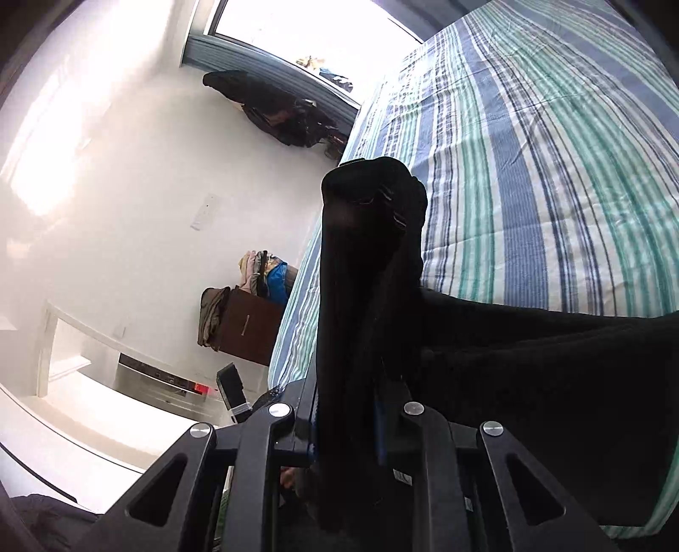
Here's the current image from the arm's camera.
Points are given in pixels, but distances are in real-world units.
The estimated distance from the point at (241, 301) to the point at (264, 156) is 145 cm.
The point at (237, 190) and the point at (122, 351) sit about 163 cm from each other.
Measured point to point, the point at (537, 202) and the point at (468, 158) are 18 cm apart.
